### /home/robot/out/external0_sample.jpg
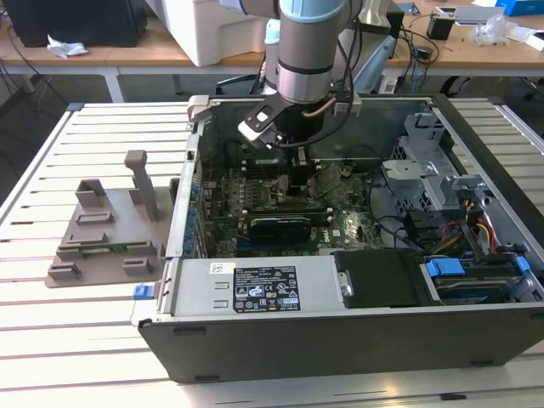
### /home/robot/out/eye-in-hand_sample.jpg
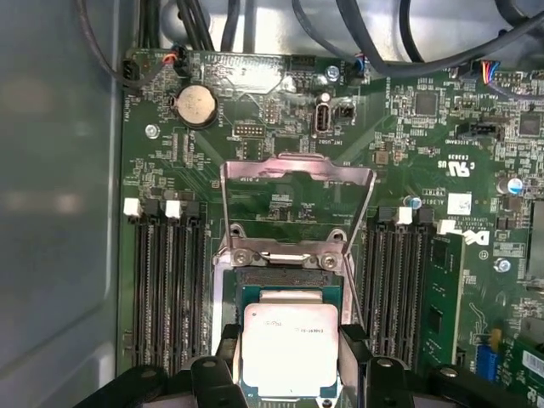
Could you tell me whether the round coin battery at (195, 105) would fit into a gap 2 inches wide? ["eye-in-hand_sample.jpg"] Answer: Yes.
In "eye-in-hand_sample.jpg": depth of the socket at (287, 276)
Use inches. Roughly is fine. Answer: About 6 inches.
